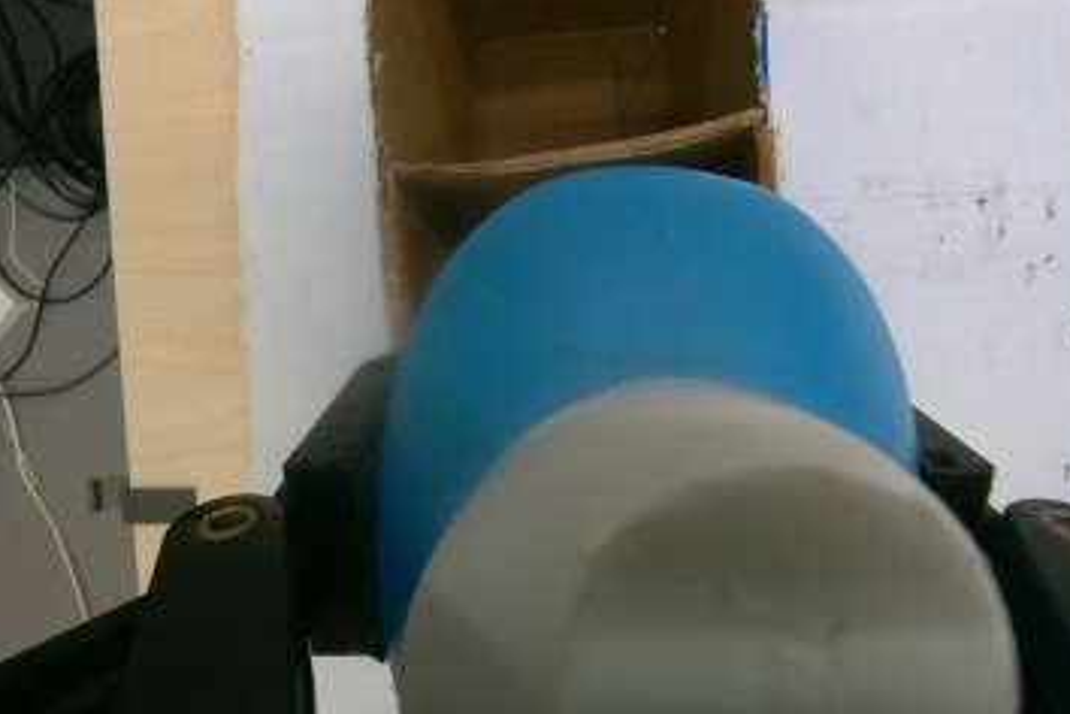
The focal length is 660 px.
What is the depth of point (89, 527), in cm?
109.1
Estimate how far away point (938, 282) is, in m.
0.32
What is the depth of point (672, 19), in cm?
30.4
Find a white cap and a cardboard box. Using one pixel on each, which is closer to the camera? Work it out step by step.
White cap: at (699, 561), depth ~ 5.7 cm
Cardboard box: at (542, 83), depth ~ 32.1 cm
Compare the depths: 5.7 < 32.1
Closer: white cap
